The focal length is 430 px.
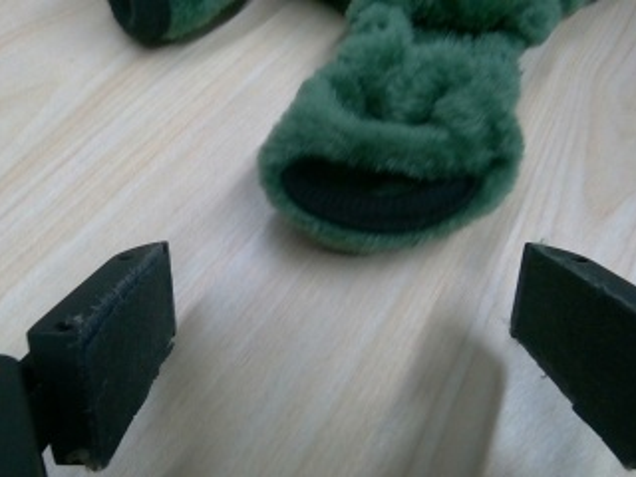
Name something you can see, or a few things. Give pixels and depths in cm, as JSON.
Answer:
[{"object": "green fleece garment", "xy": [412, 110], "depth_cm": 11.3}]

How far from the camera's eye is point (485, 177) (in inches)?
4.21

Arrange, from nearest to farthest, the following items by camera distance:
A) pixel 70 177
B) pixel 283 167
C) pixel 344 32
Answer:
pixel 283 167 → pixel 70 177 → pixel 344 32

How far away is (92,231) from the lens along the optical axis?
0.383ft

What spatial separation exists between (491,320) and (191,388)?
0.077 metres

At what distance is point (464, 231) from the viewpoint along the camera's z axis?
0.125 meters

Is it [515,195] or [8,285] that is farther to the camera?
[515,195]

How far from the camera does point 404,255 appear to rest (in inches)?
4.73

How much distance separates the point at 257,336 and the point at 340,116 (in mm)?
57

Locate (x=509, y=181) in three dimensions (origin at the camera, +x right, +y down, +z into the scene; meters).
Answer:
(0.048, -0.014, 0.108)

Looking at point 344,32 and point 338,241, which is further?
point 344,32

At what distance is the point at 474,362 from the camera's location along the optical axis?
0.354 ft

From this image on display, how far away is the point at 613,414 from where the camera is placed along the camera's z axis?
0.069 m

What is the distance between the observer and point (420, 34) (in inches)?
5.16

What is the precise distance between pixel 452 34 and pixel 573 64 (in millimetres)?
59

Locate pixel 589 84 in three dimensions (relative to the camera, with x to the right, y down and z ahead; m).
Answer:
(0.097, -0.055, 0.157)

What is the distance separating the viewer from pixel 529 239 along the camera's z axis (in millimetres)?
125
